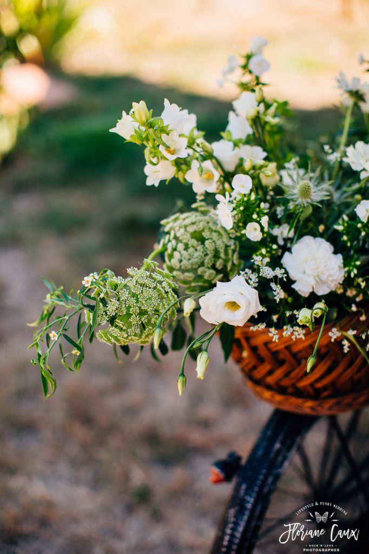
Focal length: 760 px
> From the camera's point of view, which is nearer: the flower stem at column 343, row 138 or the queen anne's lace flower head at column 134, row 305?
queen anne's lace flower head
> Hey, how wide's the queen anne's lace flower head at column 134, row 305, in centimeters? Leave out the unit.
9
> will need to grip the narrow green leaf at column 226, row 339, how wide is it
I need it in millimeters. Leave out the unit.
13
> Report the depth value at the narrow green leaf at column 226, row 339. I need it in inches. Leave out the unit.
32
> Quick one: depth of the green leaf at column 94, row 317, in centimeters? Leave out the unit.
71
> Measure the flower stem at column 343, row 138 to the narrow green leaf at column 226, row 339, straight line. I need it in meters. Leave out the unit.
0.28
